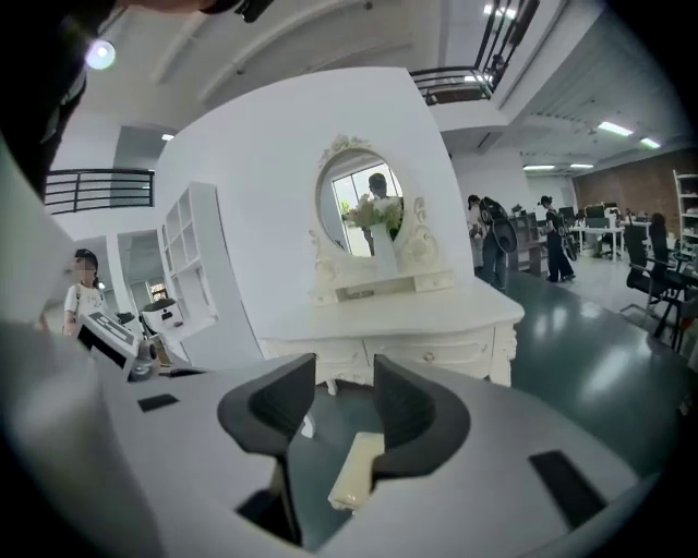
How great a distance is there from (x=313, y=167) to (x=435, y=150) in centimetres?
63.7

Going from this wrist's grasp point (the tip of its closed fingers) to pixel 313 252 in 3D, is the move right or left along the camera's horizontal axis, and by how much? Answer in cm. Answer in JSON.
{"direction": "left", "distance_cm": 19.1}

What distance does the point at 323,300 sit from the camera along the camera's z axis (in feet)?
2.72

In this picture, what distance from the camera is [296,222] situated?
2.995 ft

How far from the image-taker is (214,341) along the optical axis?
3.210ft

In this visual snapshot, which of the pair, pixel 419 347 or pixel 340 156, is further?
pixel 340 156

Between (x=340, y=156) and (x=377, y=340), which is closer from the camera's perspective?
(x=377, y=340)

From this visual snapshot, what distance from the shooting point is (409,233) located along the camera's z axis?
0.73 m

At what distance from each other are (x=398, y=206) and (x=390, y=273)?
0.29 meters

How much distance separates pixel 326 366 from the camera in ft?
1.85

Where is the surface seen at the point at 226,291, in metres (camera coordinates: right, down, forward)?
(-0.985, 0.117, 1.152)

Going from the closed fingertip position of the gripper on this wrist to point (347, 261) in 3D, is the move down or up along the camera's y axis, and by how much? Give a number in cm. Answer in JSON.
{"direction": "up", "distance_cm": 13.9}

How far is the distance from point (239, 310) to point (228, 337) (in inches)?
9.58

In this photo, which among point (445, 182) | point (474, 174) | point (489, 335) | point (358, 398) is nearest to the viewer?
point (489, 335)

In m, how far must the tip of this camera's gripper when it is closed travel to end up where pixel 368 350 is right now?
0.44

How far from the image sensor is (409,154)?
25.72 inches

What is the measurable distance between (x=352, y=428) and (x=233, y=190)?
186.2 cm

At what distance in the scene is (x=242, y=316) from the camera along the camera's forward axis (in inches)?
49.24

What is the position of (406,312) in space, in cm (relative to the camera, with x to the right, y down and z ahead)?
(19.7, 12.0, 53.8)

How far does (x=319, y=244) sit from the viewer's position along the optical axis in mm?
896

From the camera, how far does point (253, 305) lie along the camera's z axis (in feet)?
4.00

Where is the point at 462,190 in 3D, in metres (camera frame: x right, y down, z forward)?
(2.229, -1.693, 2.608)

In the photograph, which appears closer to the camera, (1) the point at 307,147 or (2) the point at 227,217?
(1) the point at 307,147

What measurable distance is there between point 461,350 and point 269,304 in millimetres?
1177

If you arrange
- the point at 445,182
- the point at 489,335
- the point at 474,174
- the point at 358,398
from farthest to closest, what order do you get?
1. the point at 474,174
2. the point at 358,398
3. the point at 445,182
4. the point at 489,335

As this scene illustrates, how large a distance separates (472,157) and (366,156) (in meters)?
3.40

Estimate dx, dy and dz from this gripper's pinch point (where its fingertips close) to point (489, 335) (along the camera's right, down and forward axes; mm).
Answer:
(389, 105, 247)
